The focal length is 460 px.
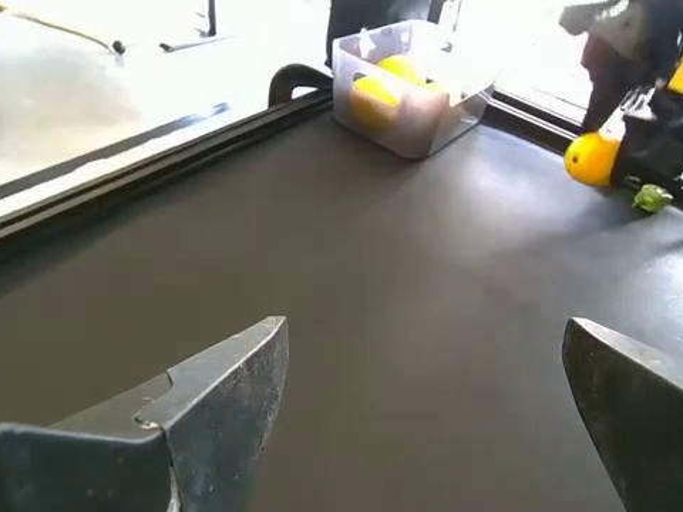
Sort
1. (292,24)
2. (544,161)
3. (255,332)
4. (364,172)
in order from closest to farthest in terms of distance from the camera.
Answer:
(255,332)
(364,172)
(544,161)
(292,24)

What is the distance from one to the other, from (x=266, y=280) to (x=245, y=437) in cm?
25.3

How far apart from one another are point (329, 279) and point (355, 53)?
292 mm

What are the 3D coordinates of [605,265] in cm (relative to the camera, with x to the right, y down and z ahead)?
(24.4, 0.8, 40.3)

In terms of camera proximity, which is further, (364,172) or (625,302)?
(364,172)

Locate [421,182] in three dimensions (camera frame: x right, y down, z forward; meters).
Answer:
(0.081, -0.074, 0.459)

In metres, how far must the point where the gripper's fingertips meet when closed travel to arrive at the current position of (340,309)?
0.220

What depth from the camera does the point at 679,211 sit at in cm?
49.6

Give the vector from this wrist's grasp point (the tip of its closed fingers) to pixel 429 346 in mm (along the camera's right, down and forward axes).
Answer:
(40, 42, 204)

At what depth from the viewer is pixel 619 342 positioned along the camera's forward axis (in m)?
0.084

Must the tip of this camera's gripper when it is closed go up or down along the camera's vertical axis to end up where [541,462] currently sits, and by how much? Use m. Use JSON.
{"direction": "down", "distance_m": 0.102}

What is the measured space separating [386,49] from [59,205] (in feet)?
1.286

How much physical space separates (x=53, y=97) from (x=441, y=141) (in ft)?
7.445

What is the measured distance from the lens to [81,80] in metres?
2.351

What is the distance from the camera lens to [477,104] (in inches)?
21.21

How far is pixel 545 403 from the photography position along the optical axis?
28.9 centimetres

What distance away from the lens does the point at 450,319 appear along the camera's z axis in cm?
33.2

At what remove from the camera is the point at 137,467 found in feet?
0.185

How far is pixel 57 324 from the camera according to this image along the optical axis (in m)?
0.289

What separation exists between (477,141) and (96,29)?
2.985m

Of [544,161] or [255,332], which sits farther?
[544,161]

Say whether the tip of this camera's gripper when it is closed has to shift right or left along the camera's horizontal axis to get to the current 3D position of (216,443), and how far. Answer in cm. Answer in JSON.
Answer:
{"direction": "left", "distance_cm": 4.0}

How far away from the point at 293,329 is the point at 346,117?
0.928ft

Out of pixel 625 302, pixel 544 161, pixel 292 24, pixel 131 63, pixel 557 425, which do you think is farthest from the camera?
pixel 292 24

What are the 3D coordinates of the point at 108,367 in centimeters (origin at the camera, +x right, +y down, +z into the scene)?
(-13.1, 6.4, 27.3)

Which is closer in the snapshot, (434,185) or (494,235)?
(494,235)

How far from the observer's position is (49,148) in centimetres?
190.8
